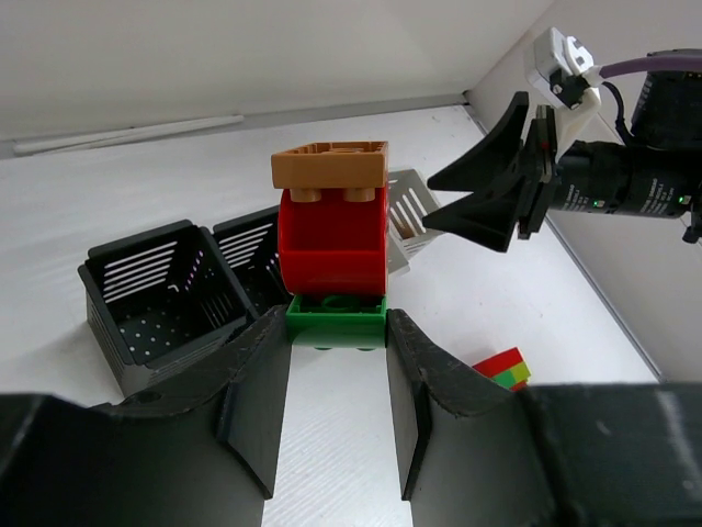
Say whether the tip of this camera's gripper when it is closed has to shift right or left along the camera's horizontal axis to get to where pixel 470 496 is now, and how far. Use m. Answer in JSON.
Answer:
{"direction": "right", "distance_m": 0.021}

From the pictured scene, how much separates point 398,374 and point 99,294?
0.215 m

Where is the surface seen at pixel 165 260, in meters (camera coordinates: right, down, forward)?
(-0.143, -0.007, 0.323)

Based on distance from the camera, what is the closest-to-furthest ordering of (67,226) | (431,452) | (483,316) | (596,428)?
(596,428) → (431,452) → (67,226) → (483,316)

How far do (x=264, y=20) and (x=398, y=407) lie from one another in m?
0.438

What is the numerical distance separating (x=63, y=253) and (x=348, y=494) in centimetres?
31.9

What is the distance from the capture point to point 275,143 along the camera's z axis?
52.9 cm

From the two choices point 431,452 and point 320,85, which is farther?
point 320,85

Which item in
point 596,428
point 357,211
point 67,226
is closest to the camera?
point 596,428

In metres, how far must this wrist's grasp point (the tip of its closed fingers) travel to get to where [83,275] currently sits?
0.187

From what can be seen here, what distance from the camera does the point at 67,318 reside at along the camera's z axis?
1.089ft

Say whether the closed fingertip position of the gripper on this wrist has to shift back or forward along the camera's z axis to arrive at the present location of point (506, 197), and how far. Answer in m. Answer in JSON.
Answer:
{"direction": "forward", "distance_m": 0.189}

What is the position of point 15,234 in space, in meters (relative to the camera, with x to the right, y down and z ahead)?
(-0.272, -0.028, 0.341)

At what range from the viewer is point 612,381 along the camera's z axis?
657mm

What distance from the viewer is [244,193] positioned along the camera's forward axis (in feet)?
1.544

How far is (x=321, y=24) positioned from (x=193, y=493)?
51.8 centimetres

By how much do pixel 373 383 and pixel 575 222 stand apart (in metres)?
0.587

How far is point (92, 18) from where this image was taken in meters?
0.334

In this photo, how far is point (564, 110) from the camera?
29.8 cm

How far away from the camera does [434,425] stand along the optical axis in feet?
0.217

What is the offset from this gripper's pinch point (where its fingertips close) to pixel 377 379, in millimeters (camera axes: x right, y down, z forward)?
(31, 98, 299)

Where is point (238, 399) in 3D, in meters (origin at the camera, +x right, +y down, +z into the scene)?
(-0.022, 0.025, 0.083)

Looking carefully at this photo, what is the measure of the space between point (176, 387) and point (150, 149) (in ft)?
1.389

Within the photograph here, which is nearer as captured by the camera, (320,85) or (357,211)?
(357,211)

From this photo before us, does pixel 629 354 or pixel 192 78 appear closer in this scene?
pixel 192 78

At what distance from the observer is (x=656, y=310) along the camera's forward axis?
766 mm

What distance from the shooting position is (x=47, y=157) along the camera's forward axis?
1.253ft
